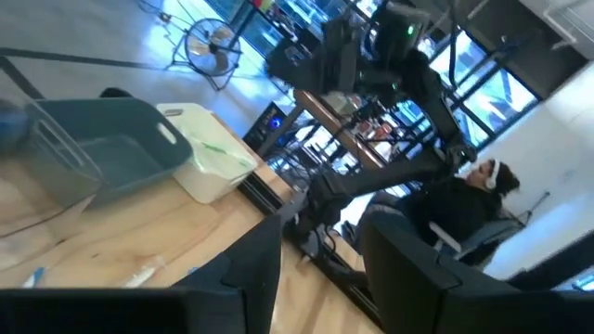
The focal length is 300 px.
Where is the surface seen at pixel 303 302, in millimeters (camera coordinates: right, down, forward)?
(7, 243, 547)

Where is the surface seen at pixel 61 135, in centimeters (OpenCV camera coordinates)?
(-26.7, -3.8, 33.4)

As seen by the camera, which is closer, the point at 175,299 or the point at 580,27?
the point at 175,299

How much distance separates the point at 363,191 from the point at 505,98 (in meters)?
4.064

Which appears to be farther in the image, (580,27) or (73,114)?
(580,27)

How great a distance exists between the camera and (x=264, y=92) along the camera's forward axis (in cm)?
399.9

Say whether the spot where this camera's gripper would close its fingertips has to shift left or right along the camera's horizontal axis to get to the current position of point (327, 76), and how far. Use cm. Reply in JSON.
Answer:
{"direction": "right", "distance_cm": 2.8}

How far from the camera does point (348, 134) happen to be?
73.21 inches

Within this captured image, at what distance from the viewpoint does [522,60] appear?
3.673 m

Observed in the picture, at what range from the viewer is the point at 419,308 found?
2.61 inches

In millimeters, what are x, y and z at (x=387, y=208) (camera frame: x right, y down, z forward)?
(619, 269, 2104)

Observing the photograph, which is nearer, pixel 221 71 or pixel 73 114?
pixel 73 114

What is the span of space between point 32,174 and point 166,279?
0.216m

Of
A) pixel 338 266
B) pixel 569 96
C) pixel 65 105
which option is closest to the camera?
pixel 65 105

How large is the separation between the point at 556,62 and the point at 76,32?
491.5 centimetres

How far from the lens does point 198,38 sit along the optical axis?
3169 millimetres

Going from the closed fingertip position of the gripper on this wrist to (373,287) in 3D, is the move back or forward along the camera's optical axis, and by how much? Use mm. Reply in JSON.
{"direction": "back", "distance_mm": 18}

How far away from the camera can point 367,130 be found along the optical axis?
80.91 inches

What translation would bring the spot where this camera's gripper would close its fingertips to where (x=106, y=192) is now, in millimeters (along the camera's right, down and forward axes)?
(-256, 10, 270)

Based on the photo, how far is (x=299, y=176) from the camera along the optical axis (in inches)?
99.71

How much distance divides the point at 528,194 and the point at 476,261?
221.0 centimetres

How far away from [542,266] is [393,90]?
1.320 feet

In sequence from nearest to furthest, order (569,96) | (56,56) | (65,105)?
(65,105) → (56,56) → (569,96)

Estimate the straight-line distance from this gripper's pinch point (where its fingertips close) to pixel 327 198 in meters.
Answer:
0.481

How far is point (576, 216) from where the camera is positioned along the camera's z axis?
3312mm

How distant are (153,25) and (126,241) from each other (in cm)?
355.8

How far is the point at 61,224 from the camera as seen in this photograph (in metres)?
0.366
